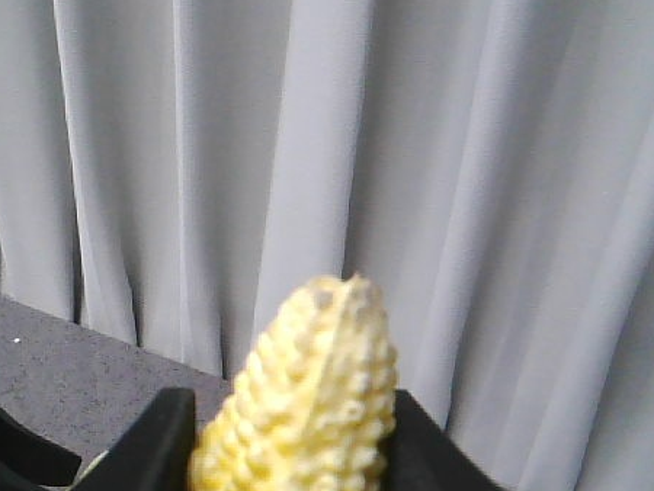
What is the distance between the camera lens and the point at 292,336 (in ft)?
0.313

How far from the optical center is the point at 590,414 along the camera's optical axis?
625 mm

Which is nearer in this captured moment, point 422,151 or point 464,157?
point 464,157

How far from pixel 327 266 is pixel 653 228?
269 millimetres

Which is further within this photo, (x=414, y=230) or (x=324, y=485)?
(x=414, y=230)

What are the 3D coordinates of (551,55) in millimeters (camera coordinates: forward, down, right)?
(549, -140, 166)

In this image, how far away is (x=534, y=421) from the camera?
0.681 meters

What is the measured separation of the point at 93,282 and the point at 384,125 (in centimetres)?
39.7

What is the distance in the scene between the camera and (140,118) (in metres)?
0.707

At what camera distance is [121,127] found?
0.715 metres

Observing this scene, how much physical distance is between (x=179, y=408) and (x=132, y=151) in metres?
0.666

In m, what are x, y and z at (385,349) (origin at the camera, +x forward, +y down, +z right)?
(0.097, 0.014, 0.008)

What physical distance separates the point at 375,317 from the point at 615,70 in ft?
1.671

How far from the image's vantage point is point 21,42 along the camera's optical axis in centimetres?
69.5

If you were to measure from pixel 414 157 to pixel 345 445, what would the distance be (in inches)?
21.76

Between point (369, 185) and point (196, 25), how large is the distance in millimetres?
201

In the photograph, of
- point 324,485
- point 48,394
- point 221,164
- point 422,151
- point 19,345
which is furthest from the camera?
point 19,345

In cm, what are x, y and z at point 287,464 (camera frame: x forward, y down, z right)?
(8.5, 2.6, -0.5)

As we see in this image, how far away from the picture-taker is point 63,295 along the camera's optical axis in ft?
2.833

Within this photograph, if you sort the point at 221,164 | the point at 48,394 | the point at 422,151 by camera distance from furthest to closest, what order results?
the point at 48,394
the point at 221,164
the point at 422,151

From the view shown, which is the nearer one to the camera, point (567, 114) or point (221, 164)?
point (567, 114)

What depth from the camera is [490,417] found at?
0.713m

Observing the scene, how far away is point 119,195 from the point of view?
75.6 centimetres
